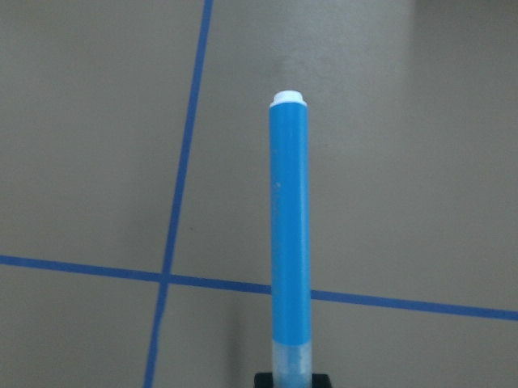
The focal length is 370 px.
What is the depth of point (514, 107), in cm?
41.1
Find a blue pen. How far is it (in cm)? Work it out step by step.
Location: (288, 108)
Opposite edges: (271, 239), (308, 239)
Size in the image = 308 − 271 = 37 px
Actual size ≈ 1.7 cm
Distance = focal length × actual size ÷ size in the image = 370 × 1.7 ÷ 37 = 17.0 cm
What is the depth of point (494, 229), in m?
0.401
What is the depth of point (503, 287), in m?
0.395
